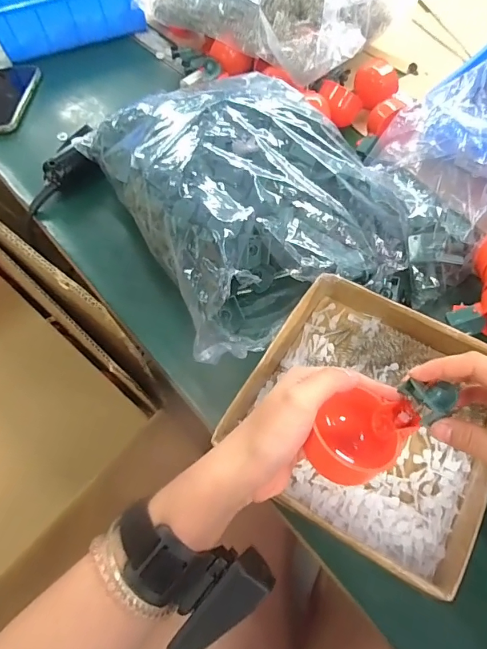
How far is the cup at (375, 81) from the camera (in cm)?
59.9
